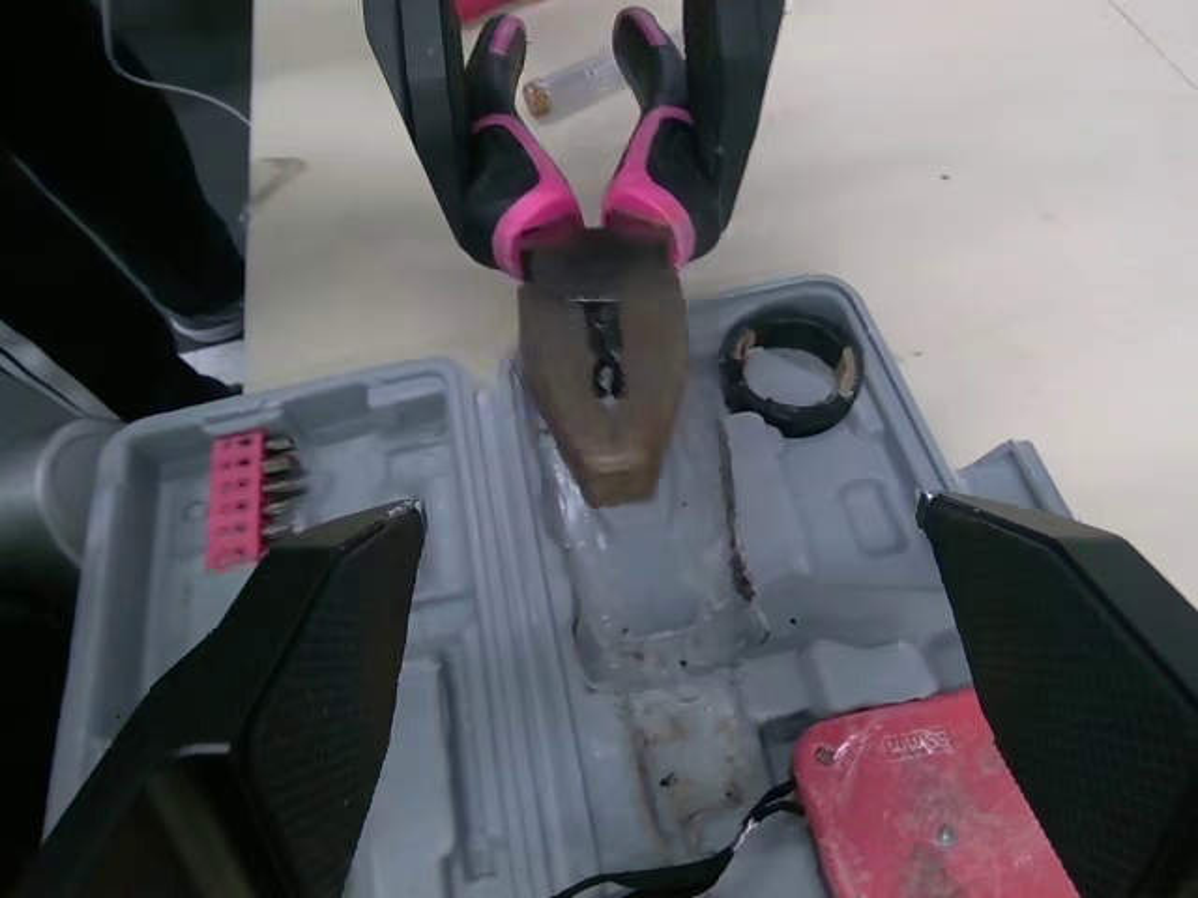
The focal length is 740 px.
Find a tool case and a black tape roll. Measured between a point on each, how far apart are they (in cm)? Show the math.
Tool case: at (547, 766), depth ≈ 18.2 cm
Black tape roll: at (775, 328), depth ≈ 24.4 cm
Offset in the image plane ≈ 13.8 cm
Depth offset = 24.4 - 18.2 = 6.2 cm
Straight-line distance = √(offset in the image plane² + depth offset²) = √(13.8² + 6.2²) = 15.1 cm
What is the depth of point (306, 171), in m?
0.32
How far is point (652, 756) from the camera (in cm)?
19.0
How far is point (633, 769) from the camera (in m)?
0.19
